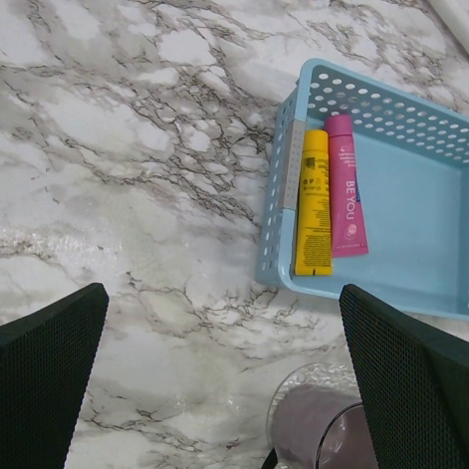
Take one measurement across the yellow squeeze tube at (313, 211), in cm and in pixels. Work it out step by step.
Physical span ≈ 14.9 cm
Endpoints: (313, 130), (313, 275)
Span in pixels = 275 - 130 = 145 px
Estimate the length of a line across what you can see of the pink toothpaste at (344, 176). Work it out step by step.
Physical span ≈ 14.9 cm
Endpoints: (340, 115), (350, 255)
Span in pixels = √((350 - 340)² + (255 - 115)²) = 140 px
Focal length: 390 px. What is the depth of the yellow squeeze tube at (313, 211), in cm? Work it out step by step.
Distance = focal length × physical span / span in pixels = 390 × 14.9 / 145 = 40.1 cm
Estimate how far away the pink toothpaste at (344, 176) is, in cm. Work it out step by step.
Distance = focal length × physical span / span in pixels = 390 × 14.9 / 140 = 41.5 cm
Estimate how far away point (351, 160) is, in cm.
41.2
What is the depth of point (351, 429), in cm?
37.0
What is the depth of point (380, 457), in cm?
10.9
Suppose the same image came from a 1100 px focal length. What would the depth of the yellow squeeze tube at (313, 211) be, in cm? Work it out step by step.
Distance = focal length × physical span / span in pixels = 1100 × 14.9 / 145 = 113.0 cm
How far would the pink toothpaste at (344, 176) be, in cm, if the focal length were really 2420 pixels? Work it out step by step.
Distance = focal length × physical span / span in pixels = 2420 × 14.9 / 140 = 257.6 cm
